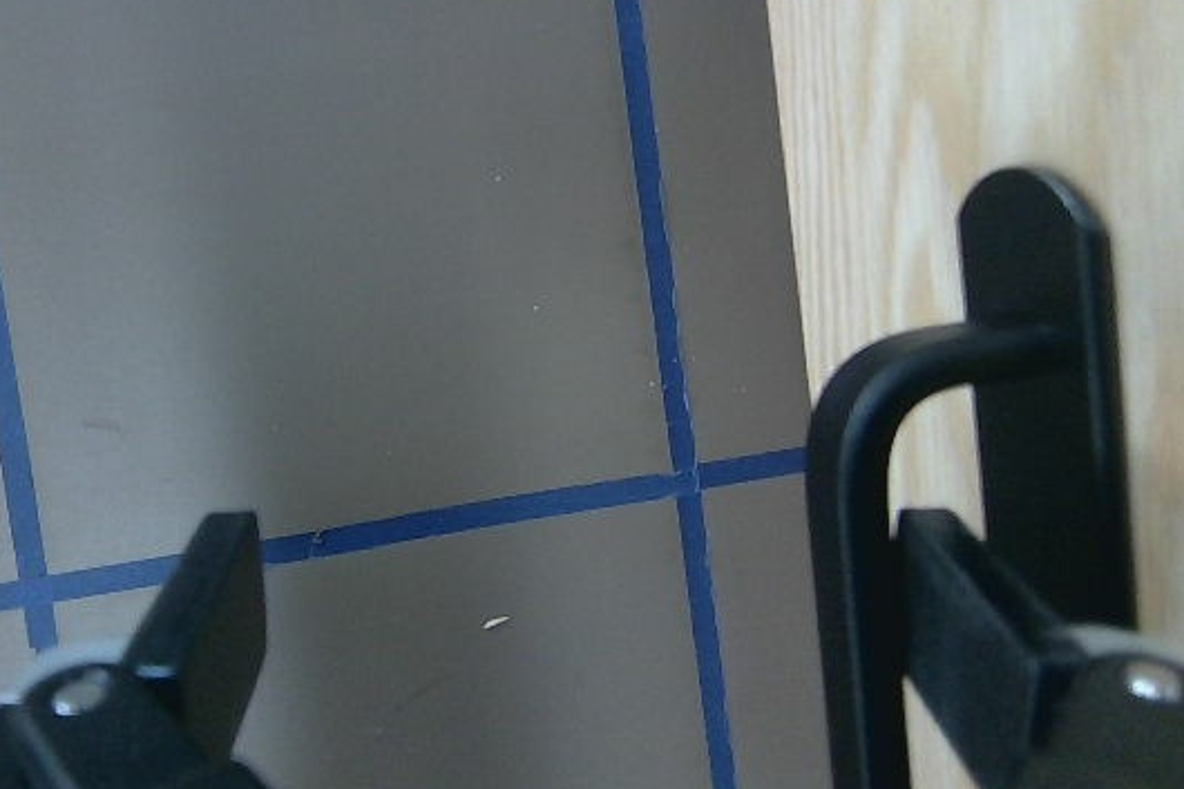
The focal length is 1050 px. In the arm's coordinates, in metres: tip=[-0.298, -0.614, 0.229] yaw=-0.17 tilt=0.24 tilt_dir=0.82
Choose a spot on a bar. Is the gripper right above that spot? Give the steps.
Bar: pixel (861, 604)
Going straight down, the gripper lands at: (464, 390)
Gap right in the image ≈ 0.034 m
Gap up in the image ≈ -0.003 m
Image right, in the arm's axes = (cos(yaw), sin(yaw)) = (cos(-0.17), sin(-0.17)) = (0.986, -0.169)
Image up, in the arm's axes = (-sin(yaw), cos(yaw)) = (0.169, 0.986)
Move = gap right × image right + gap up × image up = 0.034 × (0.986, -0.169) + (-0.003) × (0.169, 0.986) = (0.033, -0.009) m
Target = tip + move = (-0.298, -0.614) + (0.033, -0.009) = (-0.265, -0.623) m
Distance to move = √(0.033² + (-0.009)²) = 0.034 m
Lined up (within 0.02 m)? 0.034 ≥ 0.02, so no
